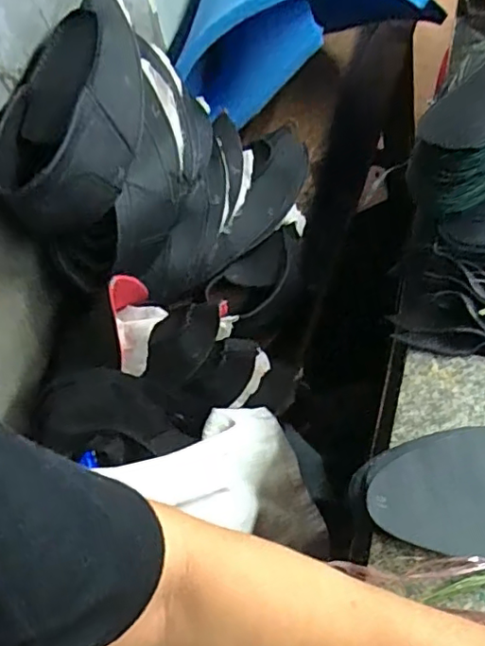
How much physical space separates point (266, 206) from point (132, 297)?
262mm

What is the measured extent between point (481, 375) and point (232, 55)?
2.073 ft

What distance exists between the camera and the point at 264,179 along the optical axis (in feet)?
2.949

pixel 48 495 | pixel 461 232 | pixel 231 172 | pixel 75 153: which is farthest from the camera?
pixel 231 172

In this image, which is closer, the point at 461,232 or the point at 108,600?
the point at 108,600

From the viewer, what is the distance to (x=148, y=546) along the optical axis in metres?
0.260

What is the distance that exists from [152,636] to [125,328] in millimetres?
479

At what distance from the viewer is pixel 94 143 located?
69.0 cm

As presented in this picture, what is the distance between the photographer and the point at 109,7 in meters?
0.765

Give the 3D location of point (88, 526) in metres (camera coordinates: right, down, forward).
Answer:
(-0.062, 0.084, 0.231)

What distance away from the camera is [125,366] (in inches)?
28.34

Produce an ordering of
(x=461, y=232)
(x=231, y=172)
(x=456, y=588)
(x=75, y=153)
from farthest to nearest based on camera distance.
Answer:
(x=231, y=172)
(x=75, y=153)
(x=461, y=232)
(x=456, y=588)

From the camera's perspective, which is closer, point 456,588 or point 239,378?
point 456,588

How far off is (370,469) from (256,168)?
564 mm

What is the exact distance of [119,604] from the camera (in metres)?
0.240

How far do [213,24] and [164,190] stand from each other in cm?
29.5

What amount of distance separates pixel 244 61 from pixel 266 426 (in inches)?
20.94

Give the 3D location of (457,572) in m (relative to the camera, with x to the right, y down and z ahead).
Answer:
(0.156, 0.182, 0.376)

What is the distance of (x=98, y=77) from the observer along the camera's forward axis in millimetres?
704

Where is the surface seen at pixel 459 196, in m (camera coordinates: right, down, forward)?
(0.201, -0.110, 0.541)

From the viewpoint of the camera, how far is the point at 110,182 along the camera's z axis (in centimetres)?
69.4

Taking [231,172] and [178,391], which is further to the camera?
[231,172]

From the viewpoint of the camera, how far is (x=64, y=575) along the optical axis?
219mm
